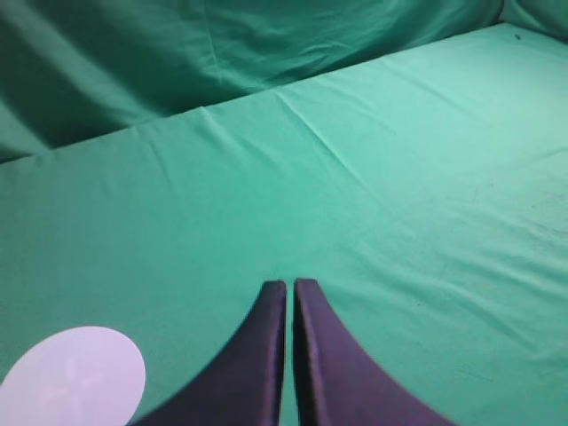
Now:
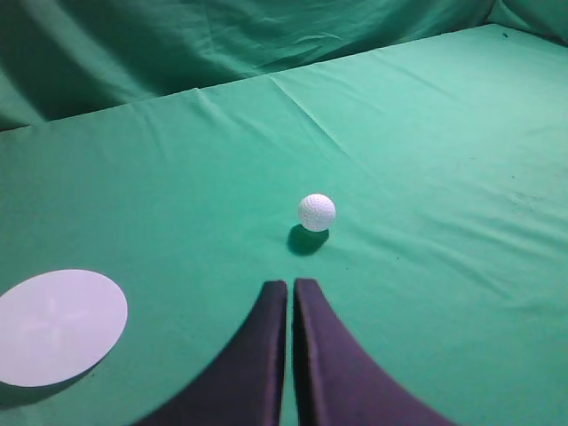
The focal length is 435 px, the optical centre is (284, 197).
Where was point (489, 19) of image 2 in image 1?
[500, 18]
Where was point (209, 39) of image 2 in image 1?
[212, 55]
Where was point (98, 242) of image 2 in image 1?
[110, 291]
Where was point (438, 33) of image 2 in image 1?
[449, 35]
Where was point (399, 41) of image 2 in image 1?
[409, 45]
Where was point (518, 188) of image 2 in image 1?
[539, 220]
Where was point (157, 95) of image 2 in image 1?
[161, 116]
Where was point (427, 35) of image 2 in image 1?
[437, 38]
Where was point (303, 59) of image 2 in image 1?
[310, 70]
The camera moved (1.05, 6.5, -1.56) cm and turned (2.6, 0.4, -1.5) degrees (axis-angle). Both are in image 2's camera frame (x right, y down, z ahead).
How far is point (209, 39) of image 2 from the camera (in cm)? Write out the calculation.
Same point in image 1: (212, 55)
Lens distortion: small
Corrected for the turn = (212, 55) rotated by (-2.6, -0.4, 1.5) degrees = (213, 75)
Disparity in y = 75 - 39 = 36 px
Pixels from centre = 75 - 197 = -122 px
Depth = (focal length · move down - pixels from centre · move ahead) / disparity = (435 · 6.5 - (-122) · (-1.56)) / 36 = (2827.5 - 190.32) / 36 = 2637.18 / 36 = 73.3 cm
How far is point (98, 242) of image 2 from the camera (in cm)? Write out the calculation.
Same point in image 1: (110, 291)
Lens distortion: small
Corrected for the turn = (110, 291) rotated by (-2.6, -0.4, 1.5) degrees = (102, 307)
Disparity in y = 307 - 242 = 65 px
Pixels from centre = 307 - 197 = 110 px
Depth = (focal length · move down - pixels from centre · move ahead) / disparity = (435 · 6.5 - 110 · (-1.56)) / 65 = (2827.5 - (-171.6)) / 65 = 2999.1 / 65 = 46.1 cm
